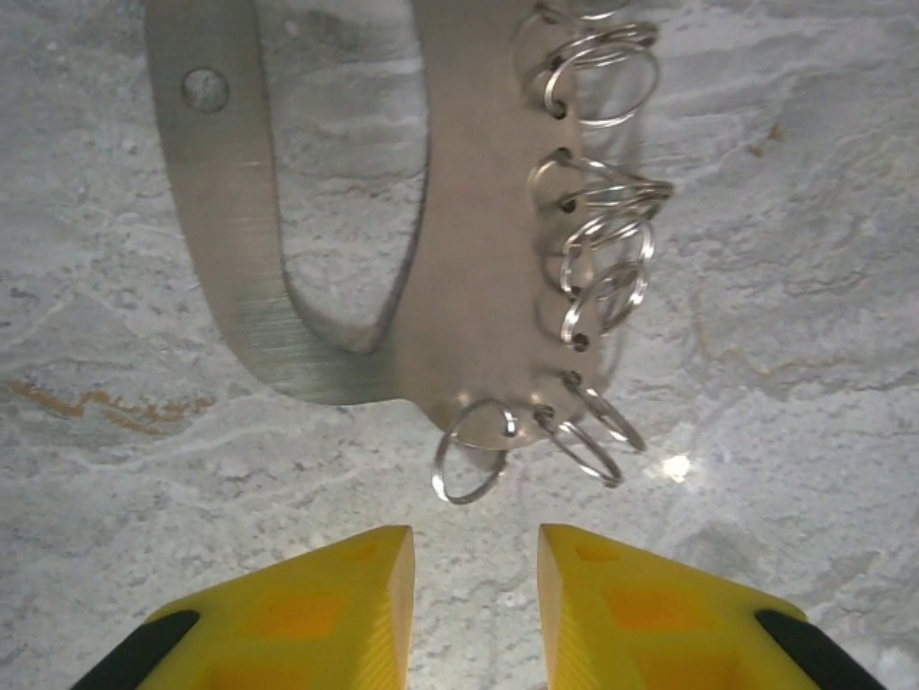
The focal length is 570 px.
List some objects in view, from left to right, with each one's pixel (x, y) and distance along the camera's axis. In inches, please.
metal plate with rings: [478, 306]; 4.7 in
silver metal ring: [511, 426]; 4.9 in
silver metal ring: [599, 55]; 4.9 in
silver metal ring: [600, 407]; 5.1 in
silver metal ring: [602, 230]; 5.0 in
silver metal ring: [608, 283]; 5.1 in
silver metal ring: [610, 476]; 5.2 in
silver metal ring: [613, 187]; 5.0 in
silver metal ring: [638, 35]; 5.0 in

